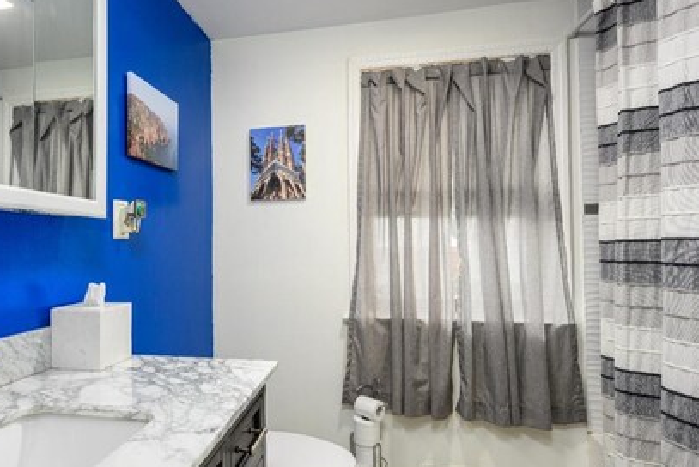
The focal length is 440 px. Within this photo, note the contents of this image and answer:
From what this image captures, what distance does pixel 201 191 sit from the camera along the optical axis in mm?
2260

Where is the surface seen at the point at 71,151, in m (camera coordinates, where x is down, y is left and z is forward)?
(-0.23, 0.78, 1.14)

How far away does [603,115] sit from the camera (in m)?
1.91

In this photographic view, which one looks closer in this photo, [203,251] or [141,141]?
[141,141]

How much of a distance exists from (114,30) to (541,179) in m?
1.93

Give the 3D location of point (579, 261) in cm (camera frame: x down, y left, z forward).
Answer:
(14, -102, 224)

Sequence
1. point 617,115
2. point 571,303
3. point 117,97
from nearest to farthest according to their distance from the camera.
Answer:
point 117,97 < point 617,115 < point 571,303

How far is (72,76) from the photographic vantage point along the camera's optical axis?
1.15 metres

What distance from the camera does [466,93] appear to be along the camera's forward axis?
226 centimetres

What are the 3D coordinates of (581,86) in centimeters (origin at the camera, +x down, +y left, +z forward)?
(-66, -102, 226)

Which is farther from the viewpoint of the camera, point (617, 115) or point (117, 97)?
point (617, 115)

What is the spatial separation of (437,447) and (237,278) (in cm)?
132

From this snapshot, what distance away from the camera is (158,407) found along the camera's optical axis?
0.89 meters

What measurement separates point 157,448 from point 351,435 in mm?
1725

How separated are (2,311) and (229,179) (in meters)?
1.51

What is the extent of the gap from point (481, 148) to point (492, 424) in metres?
1.32

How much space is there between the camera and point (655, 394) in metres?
1.60

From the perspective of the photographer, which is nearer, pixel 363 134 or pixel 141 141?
pixel 141 141

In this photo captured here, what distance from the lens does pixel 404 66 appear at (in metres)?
2.34

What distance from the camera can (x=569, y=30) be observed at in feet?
7.38

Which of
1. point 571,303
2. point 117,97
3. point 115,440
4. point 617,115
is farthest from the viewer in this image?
point 571,303

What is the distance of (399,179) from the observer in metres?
2.29

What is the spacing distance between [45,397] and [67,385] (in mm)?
88
